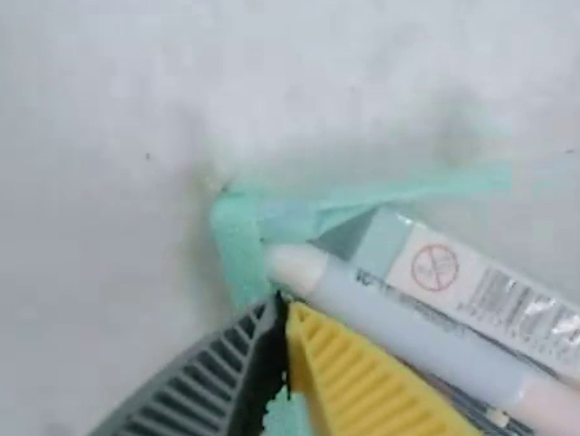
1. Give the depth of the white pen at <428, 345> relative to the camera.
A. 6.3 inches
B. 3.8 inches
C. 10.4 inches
A
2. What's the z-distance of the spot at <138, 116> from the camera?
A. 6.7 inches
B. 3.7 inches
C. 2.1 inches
A
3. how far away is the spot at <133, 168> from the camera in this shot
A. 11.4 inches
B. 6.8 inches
B
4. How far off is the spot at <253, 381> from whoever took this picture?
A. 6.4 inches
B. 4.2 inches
B
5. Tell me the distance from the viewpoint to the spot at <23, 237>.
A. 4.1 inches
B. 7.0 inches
B
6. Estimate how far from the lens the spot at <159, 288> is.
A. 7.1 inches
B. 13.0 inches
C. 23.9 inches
A
